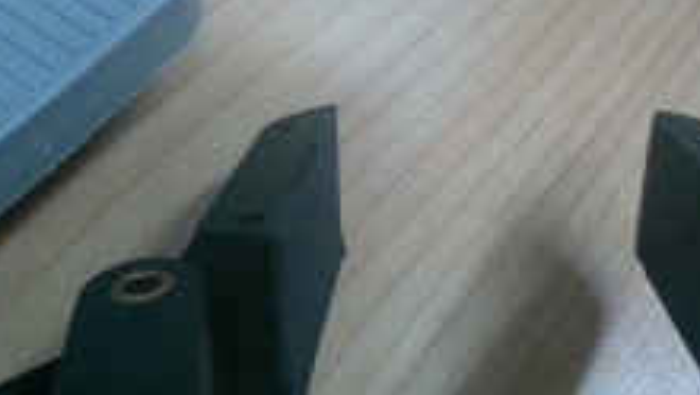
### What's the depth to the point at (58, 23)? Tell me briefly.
Maybe 8.6 centimeters.

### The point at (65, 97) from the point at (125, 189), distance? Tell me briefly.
Looks like 3.1 centimeters.

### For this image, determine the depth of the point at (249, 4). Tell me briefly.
Close to 13.1 centimeters.

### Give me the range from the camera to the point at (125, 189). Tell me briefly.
About 11.2 centimeters from the camera.

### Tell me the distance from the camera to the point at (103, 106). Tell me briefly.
Its depth is about 9.0 centimeters.

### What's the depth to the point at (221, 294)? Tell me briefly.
I'd say 7.2 centimeters.

